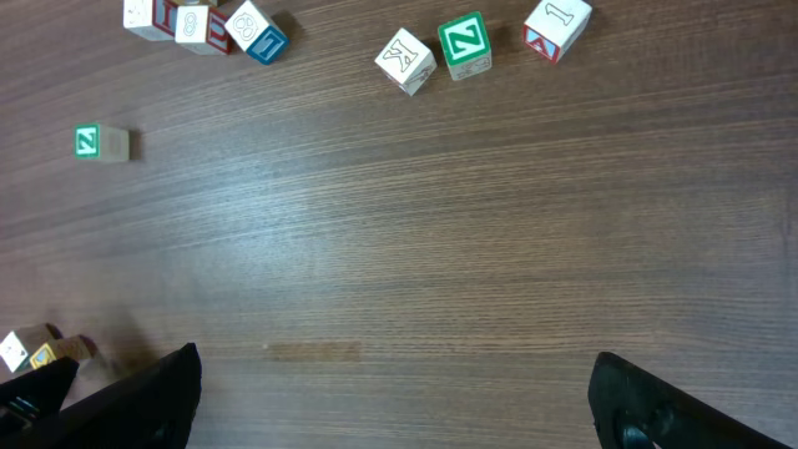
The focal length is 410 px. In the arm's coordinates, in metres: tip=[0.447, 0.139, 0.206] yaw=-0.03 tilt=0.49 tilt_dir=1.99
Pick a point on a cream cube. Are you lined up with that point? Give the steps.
Cream cube: at (405, 57)
Spot straight below the gripper: (461, 273)
Offset right in the image ≈ -0.036 m
Offset up in the image ≈ 0.152 m
Image right, in the arm's axes = (cos(yaw), sin(yaw)) = (cos(-0.03), sin(-0.03)) = (1.000, -0.030)
Image up, in the arm's axes = (-sin(yaw), cos(yaw)) = (0.030, 1.000)
Move = offset right · image right + offset up · image up = -0.036 · (1.000, -0.030) + 0.152 · (0.030, 1.000) = (-0.031, 0.153) m
Goal = tip + move = (0.447, 0.139) + (-0.031, 0.153) = (0.416, 0.292) m
Distance to move = √((-0.031)² + 0.153²) = 0.156 m
Lined up (within 0.02 m)? 0.156 ≥ 0.02, so no
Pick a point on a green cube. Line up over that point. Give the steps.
Green cube: at (464, 33)
Spot straight below the gripper: (461, 273)
Offset right in the image ≈ 0.004 m
Offset up in the image ≈ 0.164 m
Image right, in the arm's axes = (cos(yaw), sin(yaw)) = (cos(-0.03), sin(-0.03)) = (1.000, -0.030)
Image up, in the arm's axes = (-sin(yaw), cos(yaw)) = (0.030, 1.000)
Move = offset right · image right + offset up · image up = 0.004 · (1.000, -0.030) + 0.164 · (0.030, 1.000) = (0.009, 0.164) m
Goal = tip + move = (0.447, 0.139) + (0.009, 0.164) = (0.456, 0.303) m
Distance to move = √(0.009² + 0.164²) = 0.164 m
Lined up already (within 0.02 m)? 0.164 ≥ 0.02, so no
